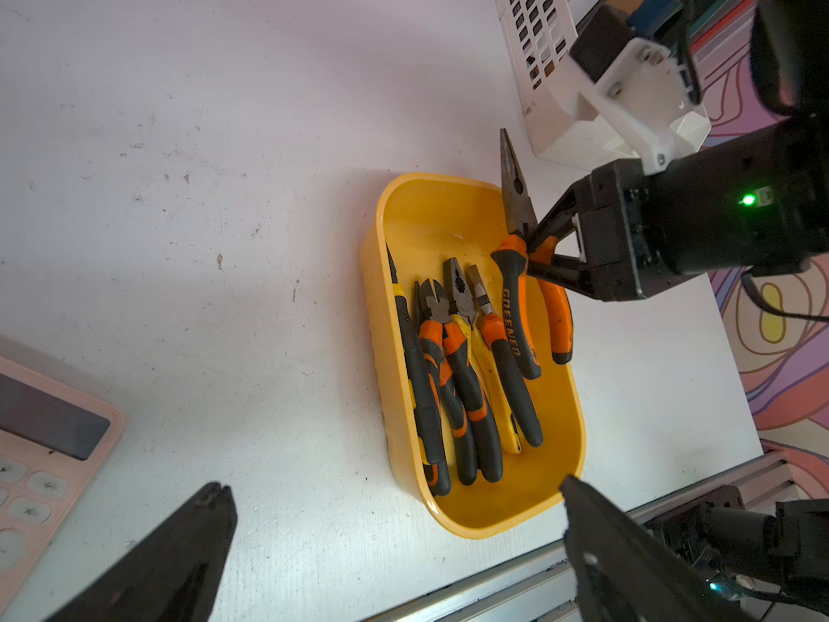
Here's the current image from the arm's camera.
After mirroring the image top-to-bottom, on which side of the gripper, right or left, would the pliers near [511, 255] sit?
right

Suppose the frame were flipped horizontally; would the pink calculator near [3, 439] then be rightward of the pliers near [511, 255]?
yes

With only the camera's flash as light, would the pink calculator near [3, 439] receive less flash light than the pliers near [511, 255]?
no

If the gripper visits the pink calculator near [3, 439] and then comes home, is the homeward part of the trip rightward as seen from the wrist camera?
yes

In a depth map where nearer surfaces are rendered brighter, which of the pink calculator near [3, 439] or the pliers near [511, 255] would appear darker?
the pliers

